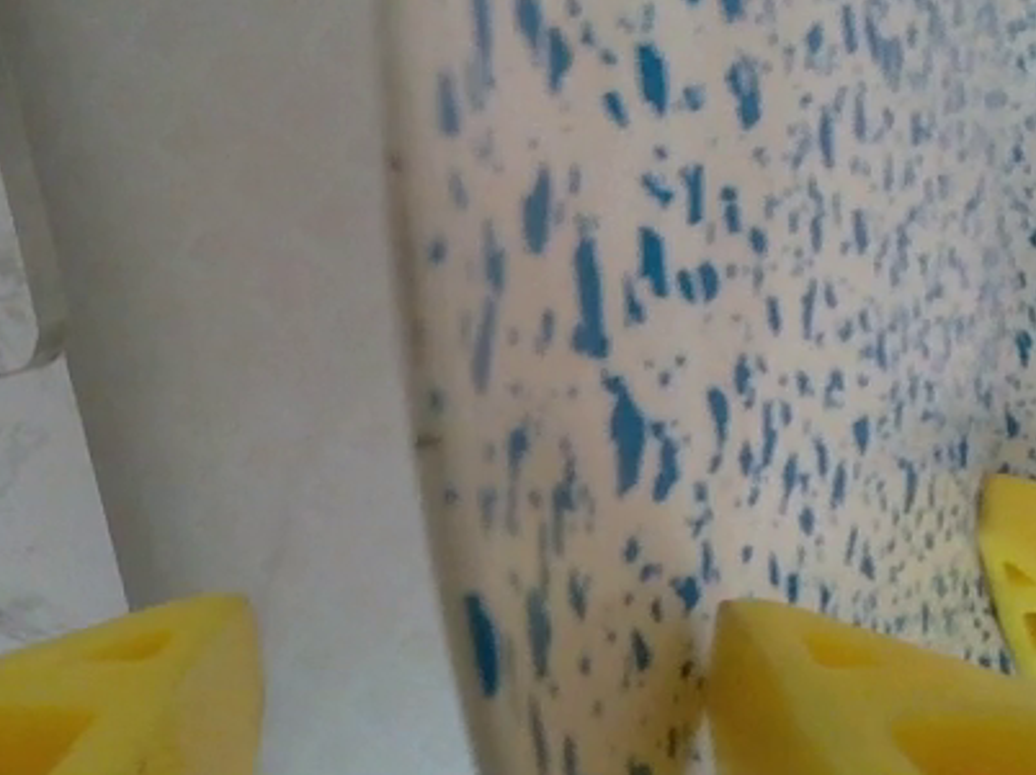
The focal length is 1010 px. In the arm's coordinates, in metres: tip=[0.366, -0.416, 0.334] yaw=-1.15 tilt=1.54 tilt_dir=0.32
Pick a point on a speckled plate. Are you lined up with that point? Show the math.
Speckled plate: at (728, 19)
Going straight down, the gripper lands at: (485, 649)
Offset right in the image: about -0.034 m (measured in the arm's xy plane; from this camera angle, the point appears right of the landing spot)
Offset up in the image: about 0.052 m
Image right, in the arm's axes = (cos(yaw), sin(yaw)) = (cos(-1.15), sin(-1.15)) = (0.408, -0.913)
Image up, in the arm's axes = (-sin(yaw), cos(yaw)) = (0.913, 0.408)
Move = offset right * image right + offset up * image up = -0.034 * (0.408, -0.913) + 0.052 * (0.913, 0.408) = (0.034, 0.052) m
Target = tip + move = (0.366, -0.416) + (0.034, 0.052) = (0.400, -0.364) m
Distance to move = sqrt(0.034^2 + 0.052^2) = 0.062 m
Lined up (within 0.02 m)? 0.062 >= 0.02, so no
